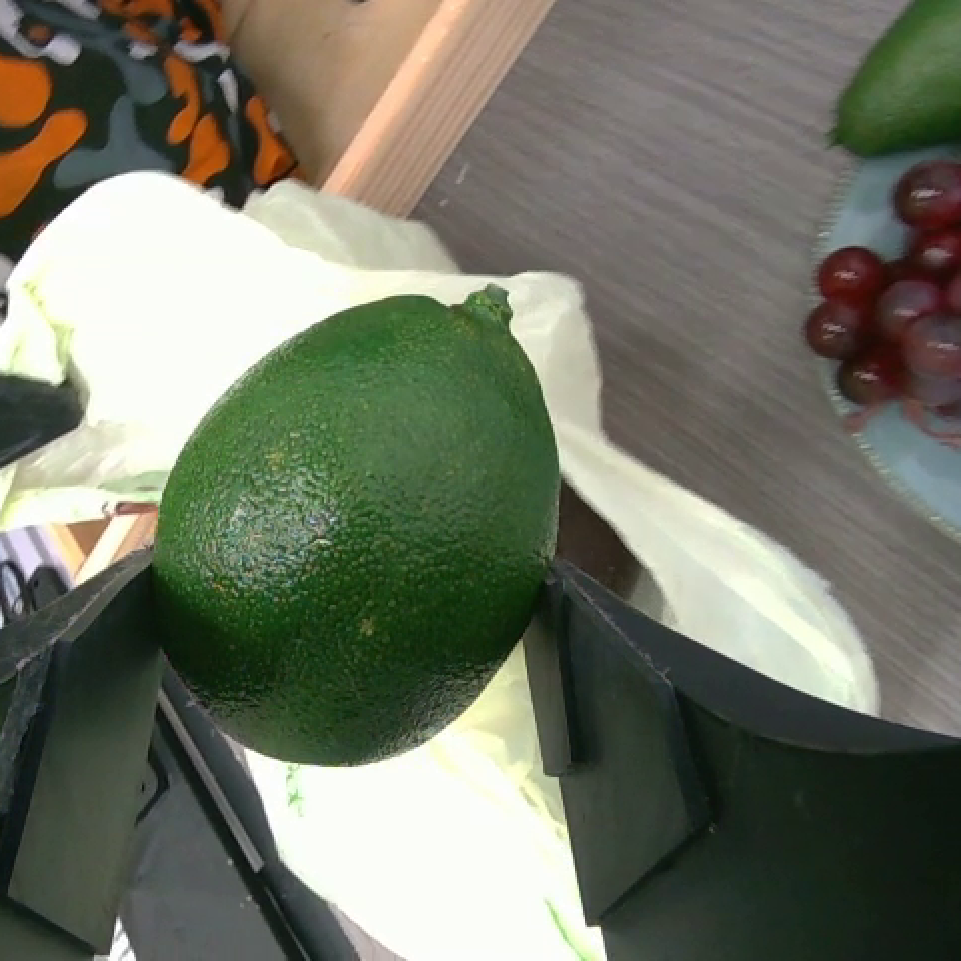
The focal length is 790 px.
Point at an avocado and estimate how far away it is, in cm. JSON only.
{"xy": [359, 519], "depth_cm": 10.7}
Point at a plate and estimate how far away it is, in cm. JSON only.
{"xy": [955, 489], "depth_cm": 26.4}
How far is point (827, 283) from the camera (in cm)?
26.5
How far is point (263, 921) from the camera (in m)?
0.43
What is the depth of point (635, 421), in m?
0.35
